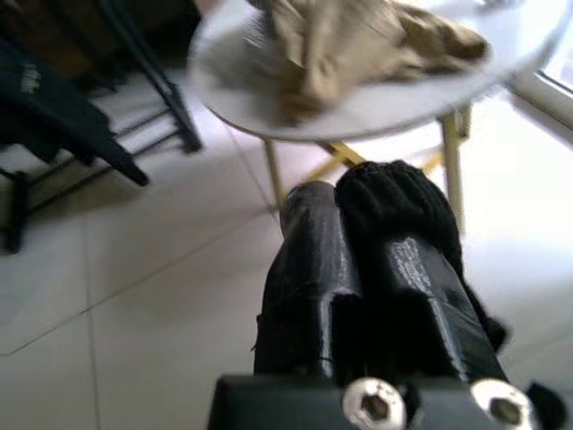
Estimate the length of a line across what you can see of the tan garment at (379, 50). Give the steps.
Physical size ≈ 22.9 cm
Edges: (287, 60), (483, 39)
Apparent size = √((483 - 287)² + (60 - 39)²) = 197 px
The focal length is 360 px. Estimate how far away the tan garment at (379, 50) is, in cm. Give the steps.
Depth = focal length · physical size / apparent size = 360 · 22.9 / 197 = 41.8 cm
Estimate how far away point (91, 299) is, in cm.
101.8
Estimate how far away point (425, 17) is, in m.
0.47
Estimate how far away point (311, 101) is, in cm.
42.3
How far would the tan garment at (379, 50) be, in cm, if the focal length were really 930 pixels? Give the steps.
Depth = focal length · physical size / apparent size = 930 · 22.9 / 197 = 108.1 cm
